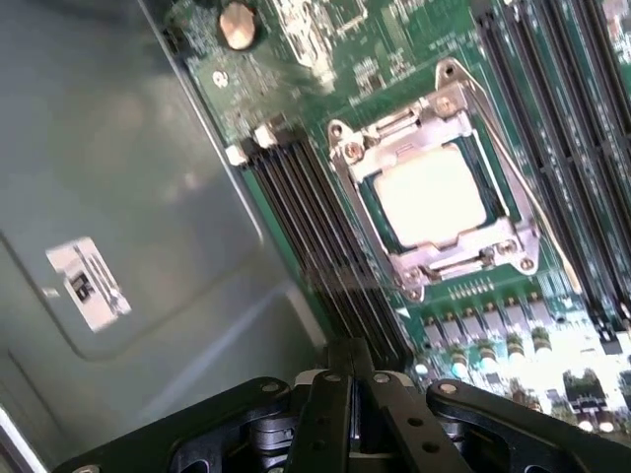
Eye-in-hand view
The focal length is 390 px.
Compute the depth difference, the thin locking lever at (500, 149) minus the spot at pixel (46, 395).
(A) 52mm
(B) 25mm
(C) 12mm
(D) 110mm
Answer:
A
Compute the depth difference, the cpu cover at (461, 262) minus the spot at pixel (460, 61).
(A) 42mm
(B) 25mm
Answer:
B
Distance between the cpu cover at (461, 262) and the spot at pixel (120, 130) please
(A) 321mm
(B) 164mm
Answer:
B
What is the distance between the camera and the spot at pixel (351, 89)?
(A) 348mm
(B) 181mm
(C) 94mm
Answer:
B
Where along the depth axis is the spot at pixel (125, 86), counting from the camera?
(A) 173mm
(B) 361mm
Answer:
A
